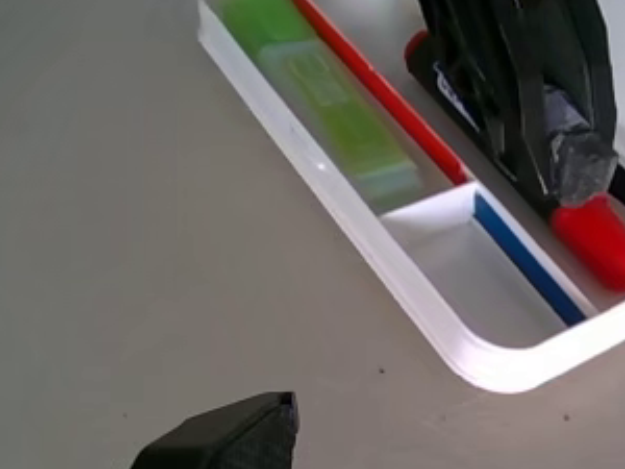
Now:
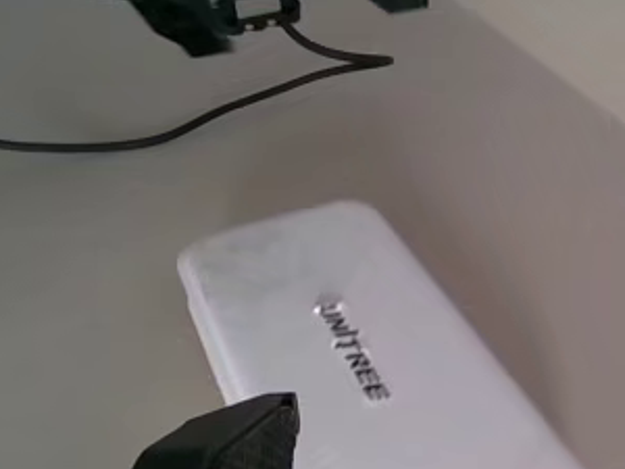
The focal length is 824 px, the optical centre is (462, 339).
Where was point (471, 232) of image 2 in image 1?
out of view
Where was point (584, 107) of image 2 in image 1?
out of view
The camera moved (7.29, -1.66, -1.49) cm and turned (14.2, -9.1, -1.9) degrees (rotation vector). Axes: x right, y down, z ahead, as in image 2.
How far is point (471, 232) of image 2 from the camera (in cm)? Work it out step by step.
Same point in image 1: out of view, so can't triangulate
Depth ≈ 38.3 cm
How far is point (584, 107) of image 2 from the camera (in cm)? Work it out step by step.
Same point in image 1: out of view, so can't triangulate
Depth ≈ 49.3 cm
